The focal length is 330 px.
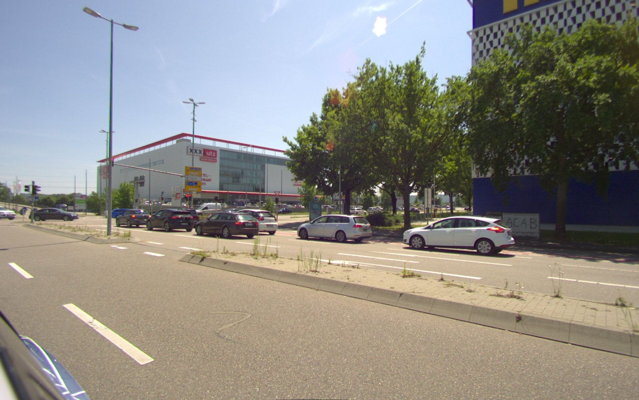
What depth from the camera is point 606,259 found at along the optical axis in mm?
12548

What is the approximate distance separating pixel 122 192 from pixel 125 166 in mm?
50351

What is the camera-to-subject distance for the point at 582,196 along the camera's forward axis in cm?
3058

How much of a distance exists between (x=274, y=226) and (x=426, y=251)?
36.3ft

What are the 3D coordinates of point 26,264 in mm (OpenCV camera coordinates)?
(-7730, 1697, 8895)

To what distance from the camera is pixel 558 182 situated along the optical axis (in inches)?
826

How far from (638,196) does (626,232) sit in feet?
21.6

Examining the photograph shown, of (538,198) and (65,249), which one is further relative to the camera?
(538,198)

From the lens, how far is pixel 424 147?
2441 centimetres

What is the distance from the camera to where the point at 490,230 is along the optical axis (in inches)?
489

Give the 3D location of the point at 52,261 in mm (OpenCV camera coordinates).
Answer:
(-7405, 1705, 9389)

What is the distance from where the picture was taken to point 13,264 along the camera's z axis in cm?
881

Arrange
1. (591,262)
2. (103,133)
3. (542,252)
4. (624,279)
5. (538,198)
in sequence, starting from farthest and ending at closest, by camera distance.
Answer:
(103,133), (538,198), (542,252), (591,262), (624,279)

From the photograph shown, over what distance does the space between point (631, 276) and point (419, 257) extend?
5.26 meters

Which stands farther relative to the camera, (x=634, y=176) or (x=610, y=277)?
(x=634, y=176)

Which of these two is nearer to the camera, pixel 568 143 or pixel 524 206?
pixel 568 143

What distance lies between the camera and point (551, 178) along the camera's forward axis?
75.6 feet

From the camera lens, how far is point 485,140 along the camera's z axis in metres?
19.9

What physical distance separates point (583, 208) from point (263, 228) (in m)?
29.5

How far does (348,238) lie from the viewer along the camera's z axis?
54.8ft

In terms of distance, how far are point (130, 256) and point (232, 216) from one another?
313 inches

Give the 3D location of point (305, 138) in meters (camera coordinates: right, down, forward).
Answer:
(-0.95, -6.10, 34.40)

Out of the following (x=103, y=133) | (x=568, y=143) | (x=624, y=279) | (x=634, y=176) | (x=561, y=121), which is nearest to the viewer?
(x=624, y=279)
